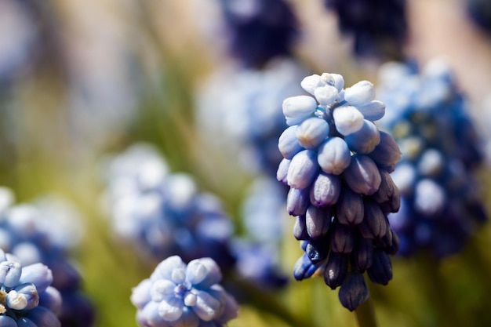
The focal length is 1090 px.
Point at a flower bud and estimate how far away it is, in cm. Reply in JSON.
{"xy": [386, 152], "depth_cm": 14.7}
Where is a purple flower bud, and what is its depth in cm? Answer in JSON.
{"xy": [387, 194], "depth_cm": 14.6}
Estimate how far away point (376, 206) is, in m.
0.148
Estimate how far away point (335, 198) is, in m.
0.144
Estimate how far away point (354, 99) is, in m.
0.147
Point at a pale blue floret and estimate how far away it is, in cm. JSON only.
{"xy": [303, 169], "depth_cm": 14.4}
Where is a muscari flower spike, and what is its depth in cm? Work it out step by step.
Location: (340, 183)
Opposite edges: (326, 73), (354, 308)
Apparent size = √((354 - 326)² + (308 - 73)²) = 237 px
Physical size ≈ 3.2 cm
Distance = focal length · physical size / apparent size = 1090 · 3.2 / 237 = 14.7 cm
